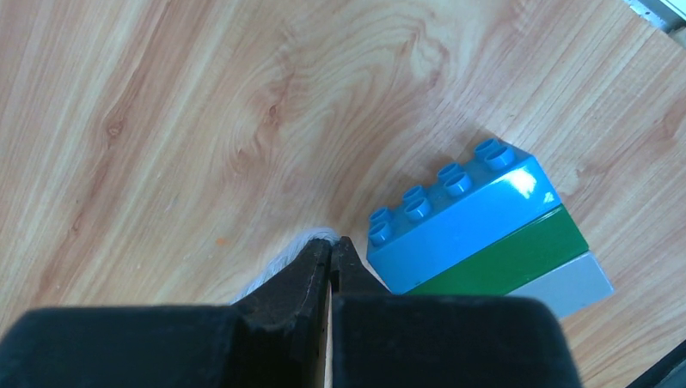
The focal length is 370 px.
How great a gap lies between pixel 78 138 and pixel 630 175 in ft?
0.749

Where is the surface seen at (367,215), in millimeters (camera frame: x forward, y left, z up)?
(157, -10, -9)

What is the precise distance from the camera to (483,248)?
122mm

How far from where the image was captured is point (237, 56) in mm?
143

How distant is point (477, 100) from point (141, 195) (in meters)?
0.148

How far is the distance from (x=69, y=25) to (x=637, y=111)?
8.71 inches

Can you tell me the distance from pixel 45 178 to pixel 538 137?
213mm

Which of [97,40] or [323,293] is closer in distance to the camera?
[323,293]

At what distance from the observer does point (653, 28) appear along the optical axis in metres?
0.126

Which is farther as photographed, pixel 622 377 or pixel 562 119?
pixel 622 377

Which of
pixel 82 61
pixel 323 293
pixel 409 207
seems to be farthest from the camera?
pixel 82 61

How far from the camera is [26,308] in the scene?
19.0 cm

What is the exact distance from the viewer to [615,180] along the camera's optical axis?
142 millimetres

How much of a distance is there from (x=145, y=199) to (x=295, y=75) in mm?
88

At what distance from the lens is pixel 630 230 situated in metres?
0.147

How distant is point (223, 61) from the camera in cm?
14.5

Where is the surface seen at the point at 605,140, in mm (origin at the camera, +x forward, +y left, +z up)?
(138, -100, 20)

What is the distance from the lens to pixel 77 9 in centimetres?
14.5

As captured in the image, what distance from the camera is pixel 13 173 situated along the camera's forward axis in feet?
0.552

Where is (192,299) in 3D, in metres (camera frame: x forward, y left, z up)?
(0.178, 0.073, -0.051)

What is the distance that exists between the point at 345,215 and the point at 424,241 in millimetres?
43

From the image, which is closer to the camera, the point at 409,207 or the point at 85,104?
the point at 409,207

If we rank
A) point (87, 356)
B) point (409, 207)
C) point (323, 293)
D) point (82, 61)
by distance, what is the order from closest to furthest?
1. point (87, 356)
2. point (323, 293)
3. point (409, 207)
4. point (82, 61)
